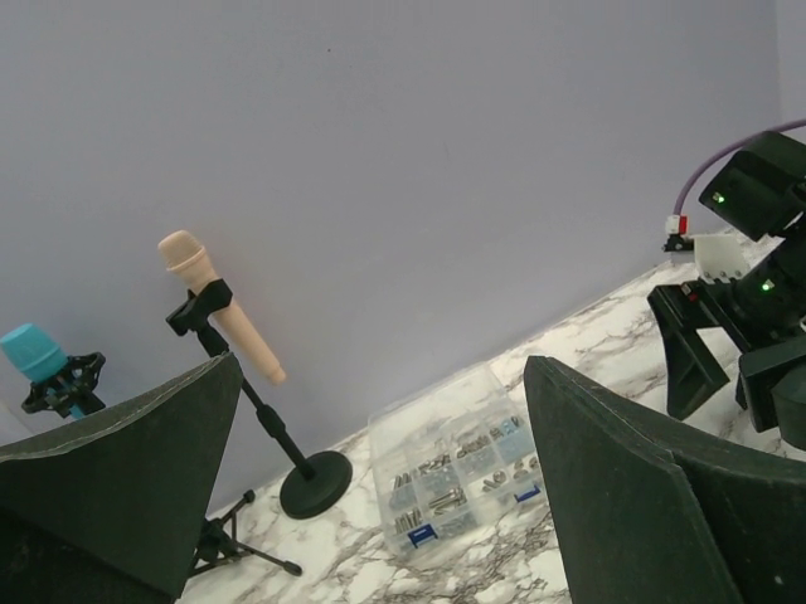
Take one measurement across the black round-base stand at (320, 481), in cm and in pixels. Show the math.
Real size ≈ 10.6 cm
Edges: (284, 509), (348, 460)
Size in the image = √((348 − 284)² + (509 − 460)²) = 81 px
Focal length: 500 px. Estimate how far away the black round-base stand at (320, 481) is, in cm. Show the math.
Distance = focal length × real size / size in the image = 500 × 10.6 / 81 = 65.4 cm
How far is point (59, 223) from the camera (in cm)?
56.9
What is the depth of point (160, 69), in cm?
54.7
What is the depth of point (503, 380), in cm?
72.9
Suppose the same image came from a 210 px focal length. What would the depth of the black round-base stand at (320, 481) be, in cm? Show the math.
Distance = focal length × real size / size in the image = 210 × 10.6 / 81 = 27.5 cm
